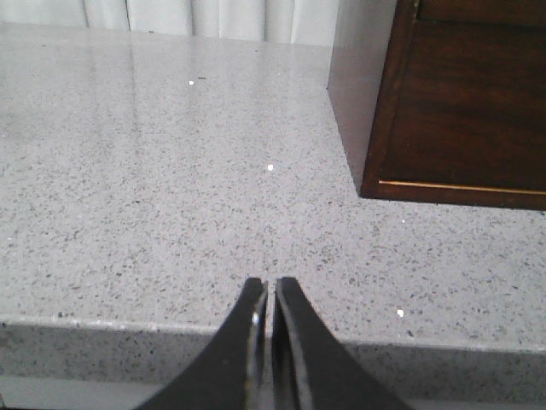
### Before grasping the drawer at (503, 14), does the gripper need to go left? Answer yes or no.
no

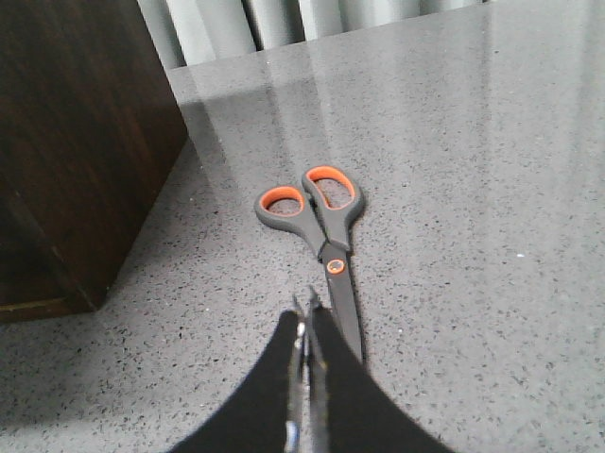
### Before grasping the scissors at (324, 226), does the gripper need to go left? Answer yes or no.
no

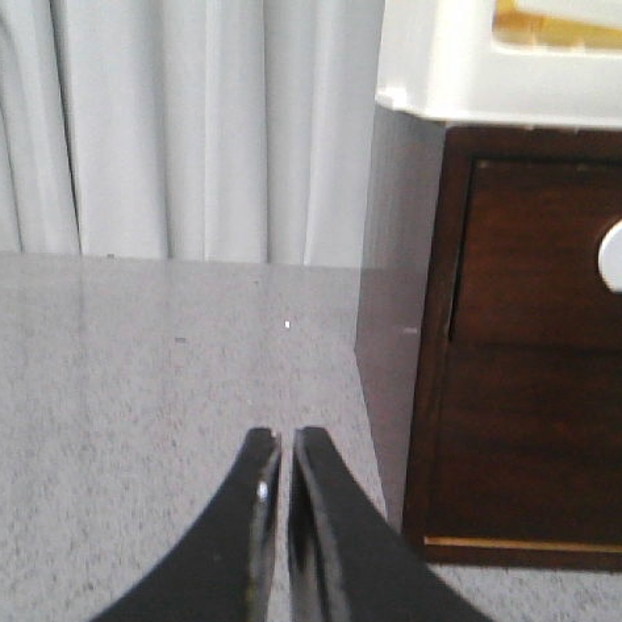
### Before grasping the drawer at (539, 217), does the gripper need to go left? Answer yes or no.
no

